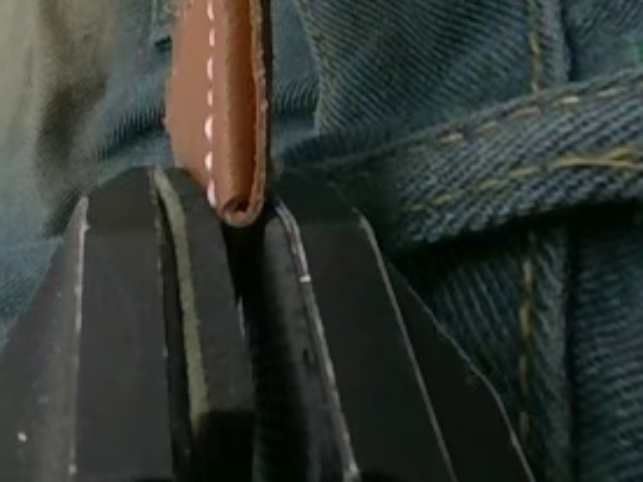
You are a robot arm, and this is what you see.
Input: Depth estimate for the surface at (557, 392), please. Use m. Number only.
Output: 0.089
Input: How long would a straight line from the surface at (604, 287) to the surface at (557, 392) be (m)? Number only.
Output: 0.010
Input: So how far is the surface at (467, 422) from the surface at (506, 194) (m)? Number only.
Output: 0.029
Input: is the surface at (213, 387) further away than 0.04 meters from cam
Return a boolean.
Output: True
